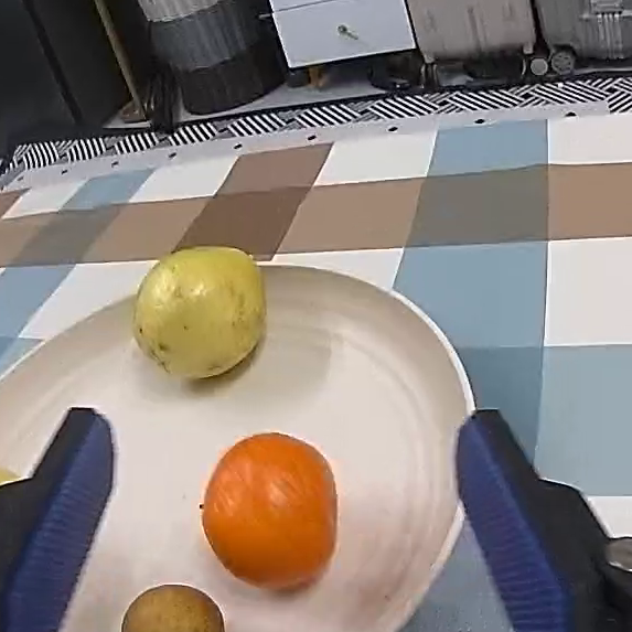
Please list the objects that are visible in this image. A pale plate, a yellow-green fruit, an orange fruit, a brown round item, a checked cloth, two gripper fingers, and some luggage and furniture in the background are visible.
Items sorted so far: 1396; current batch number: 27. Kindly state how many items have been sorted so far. 1396 items
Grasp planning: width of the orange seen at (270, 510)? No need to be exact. 4 centimetres
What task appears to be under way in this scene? The gripper appears to be reaching for a round orange item on the plate.
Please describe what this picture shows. The picture shows a gripper with two dark blue fingers positioned over a pale plate of round produce, which rests on a blue, brown and white checked cloth.
